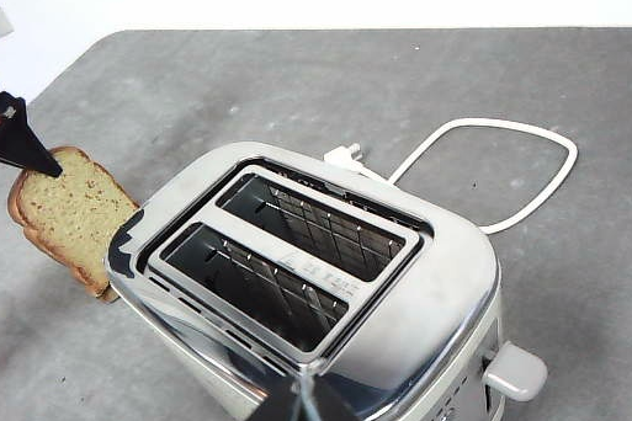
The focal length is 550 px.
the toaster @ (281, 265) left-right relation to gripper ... left
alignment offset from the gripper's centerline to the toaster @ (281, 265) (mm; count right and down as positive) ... [-17, 40]
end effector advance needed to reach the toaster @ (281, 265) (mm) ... 191
